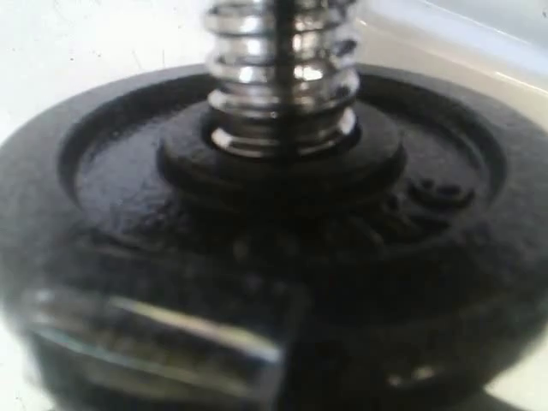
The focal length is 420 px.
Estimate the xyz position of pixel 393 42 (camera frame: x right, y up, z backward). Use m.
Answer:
(0.048, 0.057, -0.167)

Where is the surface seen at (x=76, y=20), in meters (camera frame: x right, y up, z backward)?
(-0.078, 0.066, -0.169)

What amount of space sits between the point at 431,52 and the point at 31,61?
15.9 cm

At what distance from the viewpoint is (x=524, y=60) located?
166 millimetres

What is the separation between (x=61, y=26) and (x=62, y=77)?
0.066 feet

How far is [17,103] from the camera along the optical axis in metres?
0.17

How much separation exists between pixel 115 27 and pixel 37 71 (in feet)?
0.12

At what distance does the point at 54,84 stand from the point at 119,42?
3.1cm

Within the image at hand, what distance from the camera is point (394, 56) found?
0.549ft

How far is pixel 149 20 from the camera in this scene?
16.8 centimetres

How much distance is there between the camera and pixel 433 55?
166 mm

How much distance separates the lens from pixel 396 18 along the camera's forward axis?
6.50 inches

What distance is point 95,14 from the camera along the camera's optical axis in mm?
169

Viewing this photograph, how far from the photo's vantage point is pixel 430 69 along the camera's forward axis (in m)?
0.17

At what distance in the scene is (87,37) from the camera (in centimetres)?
17.0

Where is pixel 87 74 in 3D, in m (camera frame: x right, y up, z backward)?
(-0.074, 0.045, -0.171)
